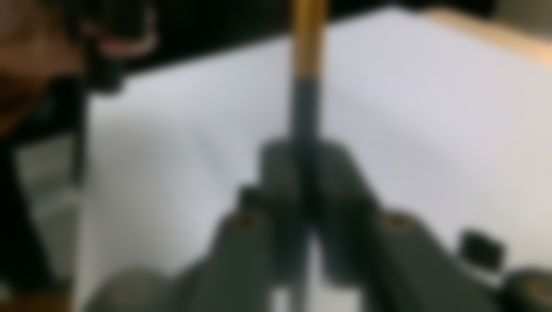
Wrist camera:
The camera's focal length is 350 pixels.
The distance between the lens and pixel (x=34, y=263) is 45 centimeters.
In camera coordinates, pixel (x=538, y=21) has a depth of 134 centimeters.
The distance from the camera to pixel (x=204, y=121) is 37 centimeters.
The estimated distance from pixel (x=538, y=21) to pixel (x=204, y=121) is 155 centimeters.
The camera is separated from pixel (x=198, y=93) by 42 centimeters.
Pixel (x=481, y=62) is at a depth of 40 centimeters.
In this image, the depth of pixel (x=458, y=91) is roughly 36 centimeters.
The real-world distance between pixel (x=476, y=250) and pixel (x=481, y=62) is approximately 27 centimeters.
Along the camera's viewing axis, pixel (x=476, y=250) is 22 centimeters out.
